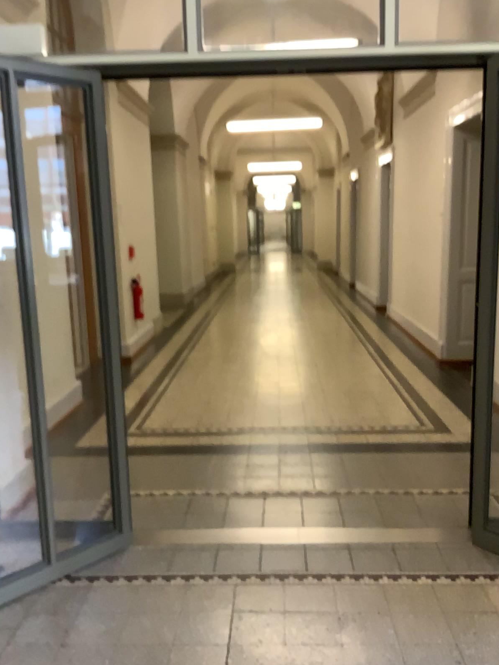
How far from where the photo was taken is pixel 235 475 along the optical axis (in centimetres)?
408

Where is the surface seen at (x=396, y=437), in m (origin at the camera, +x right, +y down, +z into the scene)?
(1.01, 0.72, 4.62)

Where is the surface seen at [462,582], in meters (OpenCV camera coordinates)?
(0.88, 1.04, 2.78)

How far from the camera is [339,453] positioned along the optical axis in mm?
4394

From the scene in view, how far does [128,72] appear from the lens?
2.91 m

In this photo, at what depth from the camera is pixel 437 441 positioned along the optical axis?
4.53 meters

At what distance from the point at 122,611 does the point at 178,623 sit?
0.83 ft

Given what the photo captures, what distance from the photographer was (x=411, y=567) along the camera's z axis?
291 cm

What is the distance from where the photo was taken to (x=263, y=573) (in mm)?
2890

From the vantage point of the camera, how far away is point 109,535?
3138mm

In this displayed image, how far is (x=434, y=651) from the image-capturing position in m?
2.33

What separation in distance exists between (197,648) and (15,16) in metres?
3.91

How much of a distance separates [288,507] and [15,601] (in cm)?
146

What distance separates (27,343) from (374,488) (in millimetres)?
2043

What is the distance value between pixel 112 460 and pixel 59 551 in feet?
1.47

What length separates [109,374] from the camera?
301 centimetres

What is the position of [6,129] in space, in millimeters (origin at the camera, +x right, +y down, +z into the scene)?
(-997, -830, 2786)
